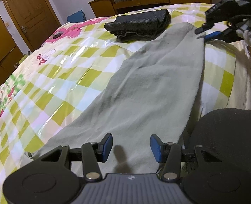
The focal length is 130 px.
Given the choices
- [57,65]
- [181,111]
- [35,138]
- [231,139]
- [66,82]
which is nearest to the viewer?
[231,139]

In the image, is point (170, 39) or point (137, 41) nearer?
point (170, 39)

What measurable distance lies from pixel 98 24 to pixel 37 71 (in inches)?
15.56

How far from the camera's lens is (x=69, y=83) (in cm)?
34.8

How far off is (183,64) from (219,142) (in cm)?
17.2

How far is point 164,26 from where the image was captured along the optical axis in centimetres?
37.7

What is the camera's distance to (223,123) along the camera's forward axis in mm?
138

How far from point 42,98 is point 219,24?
657 millimetres

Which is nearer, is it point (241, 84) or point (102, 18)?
point (241, 84)

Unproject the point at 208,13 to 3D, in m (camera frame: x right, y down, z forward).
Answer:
(0.183, -0.200, 0.199)

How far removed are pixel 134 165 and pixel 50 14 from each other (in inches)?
127.78

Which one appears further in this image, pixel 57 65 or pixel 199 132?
pixel 57 65

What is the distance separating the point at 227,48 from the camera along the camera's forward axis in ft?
0.795

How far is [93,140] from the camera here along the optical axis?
0.204 meters

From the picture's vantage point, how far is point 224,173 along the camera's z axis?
48mm

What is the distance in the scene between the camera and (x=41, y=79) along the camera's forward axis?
46.0cm

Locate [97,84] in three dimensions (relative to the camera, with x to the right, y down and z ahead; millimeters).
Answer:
(-64, -40, 300)

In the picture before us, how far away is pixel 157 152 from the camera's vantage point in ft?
0.343

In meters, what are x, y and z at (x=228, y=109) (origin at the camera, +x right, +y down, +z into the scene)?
(0.146, 0.010, 0.144)

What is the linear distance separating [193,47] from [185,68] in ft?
0.280

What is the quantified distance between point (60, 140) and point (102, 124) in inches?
3.60

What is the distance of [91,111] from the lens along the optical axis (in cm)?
24.6

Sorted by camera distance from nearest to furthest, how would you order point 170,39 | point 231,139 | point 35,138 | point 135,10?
1. point 231,139
2. point 35,138
3. point 170,39
4. point 135,10
